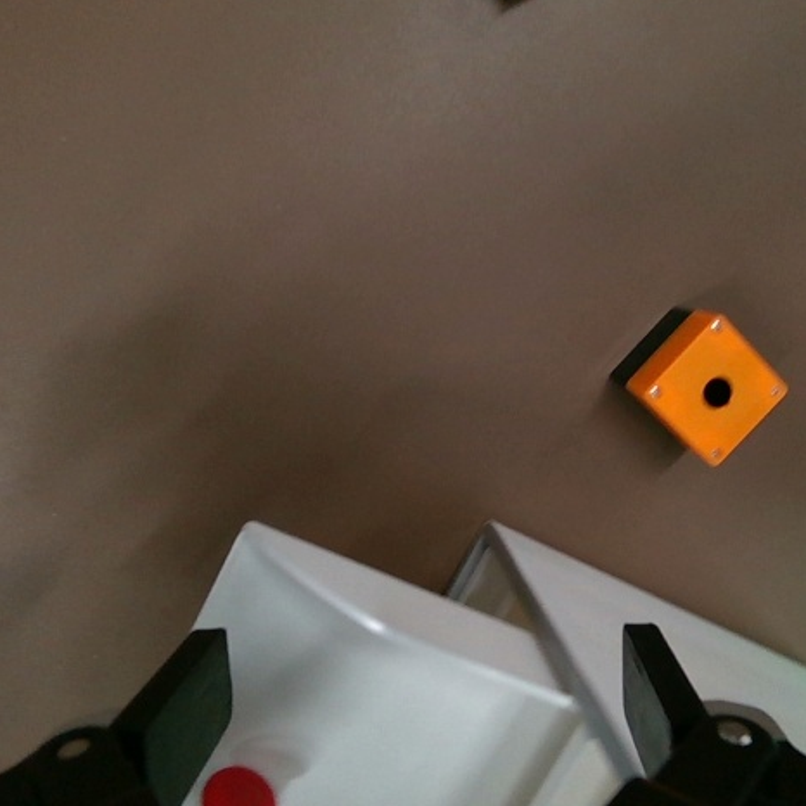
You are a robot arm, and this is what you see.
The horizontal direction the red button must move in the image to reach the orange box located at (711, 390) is right.
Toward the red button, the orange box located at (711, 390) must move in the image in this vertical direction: down.
